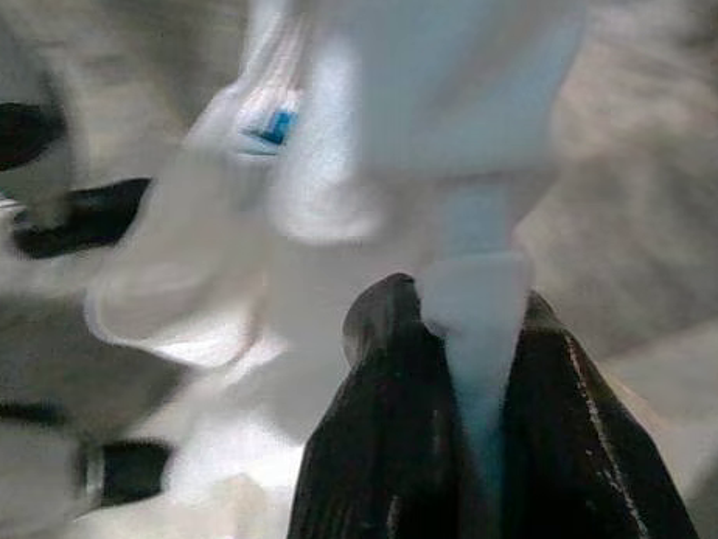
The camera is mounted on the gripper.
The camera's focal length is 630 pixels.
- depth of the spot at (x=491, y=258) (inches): 2.8
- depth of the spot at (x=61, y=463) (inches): 16.0
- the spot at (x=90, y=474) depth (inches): 17.9
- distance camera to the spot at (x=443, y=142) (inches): 3.1
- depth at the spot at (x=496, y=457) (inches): 2.6
